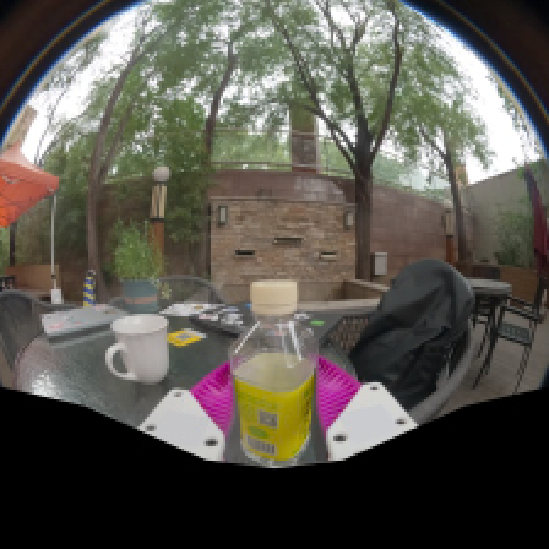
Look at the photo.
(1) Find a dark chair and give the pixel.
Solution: [412, 332]
